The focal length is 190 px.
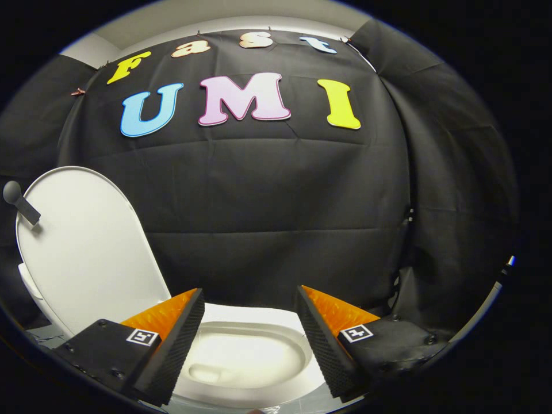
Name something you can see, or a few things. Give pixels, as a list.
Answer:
- grey knobbed handle [20, 202]
- pale wall strip [222, 23]
- white toilet lid [87, 247]
- open toilet bowl [245, 359]

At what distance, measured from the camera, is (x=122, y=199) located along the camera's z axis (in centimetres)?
39.9

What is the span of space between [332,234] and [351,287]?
308mm

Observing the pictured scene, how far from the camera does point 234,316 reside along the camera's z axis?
0.362 meters

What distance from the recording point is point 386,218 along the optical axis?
2.397ft

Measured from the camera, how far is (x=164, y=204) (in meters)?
0.616

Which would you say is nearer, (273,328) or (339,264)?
(273,328)

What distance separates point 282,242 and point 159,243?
1.557 feet

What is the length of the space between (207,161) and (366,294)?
96.4cm

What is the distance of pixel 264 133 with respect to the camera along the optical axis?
0.659 m

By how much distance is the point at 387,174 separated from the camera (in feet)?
2.387

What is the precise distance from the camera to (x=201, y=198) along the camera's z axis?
636 mm

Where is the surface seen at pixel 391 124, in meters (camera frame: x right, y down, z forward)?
(0.604, -0.476, 0.729)

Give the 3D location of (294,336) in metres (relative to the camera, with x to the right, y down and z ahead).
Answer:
(0.053, 0.322, 0.320)

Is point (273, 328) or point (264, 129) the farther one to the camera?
point (264, 129)

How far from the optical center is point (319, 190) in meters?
0.688

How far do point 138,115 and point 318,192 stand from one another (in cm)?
87.4

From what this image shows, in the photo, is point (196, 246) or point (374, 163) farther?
point (374, 163)
